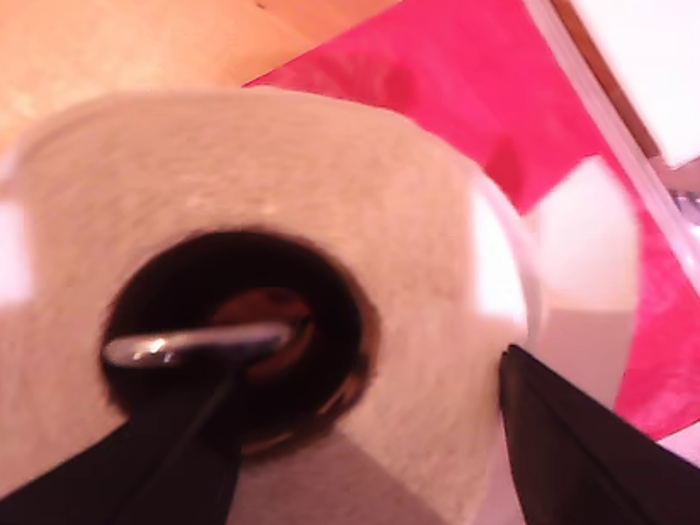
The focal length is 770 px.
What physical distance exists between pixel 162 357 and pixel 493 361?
54 millimetres

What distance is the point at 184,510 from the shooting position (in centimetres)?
10.1

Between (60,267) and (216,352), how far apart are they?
28 millimetres

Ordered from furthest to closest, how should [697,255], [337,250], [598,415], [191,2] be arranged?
[191,2] → [697,255] → [337,250] → [598,415]

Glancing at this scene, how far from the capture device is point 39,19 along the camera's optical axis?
461 mm

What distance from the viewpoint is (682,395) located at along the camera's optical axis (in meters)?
0.369

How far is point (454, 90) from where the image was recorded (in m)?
0.404

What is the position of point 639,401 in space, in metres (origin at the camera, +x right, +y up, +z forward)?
(0.139, -0.066, 0.373)

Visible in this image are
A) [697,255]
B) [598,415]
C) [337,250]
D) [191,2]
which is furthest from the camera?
[191,2]

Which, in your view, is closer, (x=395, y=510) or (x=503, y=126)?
(x=395, y=510)

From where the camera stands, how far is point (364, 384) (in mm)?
129

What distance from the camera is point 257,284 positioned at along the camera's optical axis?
0.131 metres

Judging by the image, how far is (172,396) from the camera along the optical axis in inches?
4.37

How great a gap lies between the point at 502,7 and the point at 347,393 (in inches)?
12.82

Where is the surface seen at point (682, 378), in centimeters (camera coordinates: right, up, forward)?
(15.8, -5.5, 37.0)

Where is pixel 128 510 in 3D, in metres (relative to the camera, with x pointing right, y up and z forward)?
(-0.023, -0.026, 0.084)

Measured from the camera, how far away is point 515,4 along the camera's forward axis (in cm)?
40.1

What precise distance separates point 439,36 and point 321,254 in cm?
31.2

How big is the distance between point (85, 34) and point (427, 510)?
16.04 inches

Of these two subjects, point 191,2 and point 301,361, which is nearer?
point 301,361

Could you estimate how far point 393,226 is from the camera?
0.127m

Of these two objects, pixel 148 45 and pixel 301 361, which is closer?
pixel 301 361

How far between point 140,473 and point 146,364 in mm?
35
